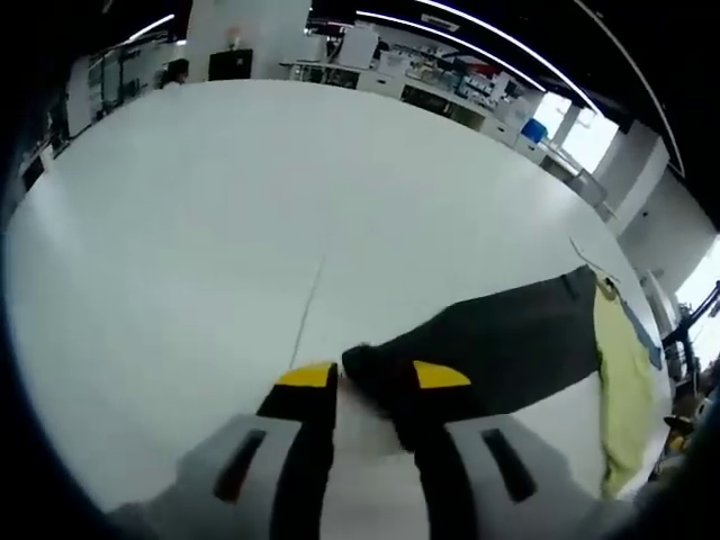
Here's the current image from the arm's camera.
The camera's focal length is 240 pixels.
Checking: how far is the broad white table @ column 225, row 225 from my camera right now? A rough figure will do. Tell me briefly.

17cm or so.

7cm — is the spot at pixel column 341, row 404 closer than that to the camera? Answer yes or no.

no

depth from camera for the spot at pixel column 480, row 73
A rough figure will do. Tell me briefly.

Looks like 410cm.

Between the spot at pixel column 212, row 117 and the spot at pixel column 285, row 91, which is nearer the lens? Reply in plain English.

The spot at pixel column 212, row 117, by the look of it.

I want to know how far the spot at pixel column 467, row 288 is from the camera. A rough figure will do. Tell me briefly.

20cm or so.

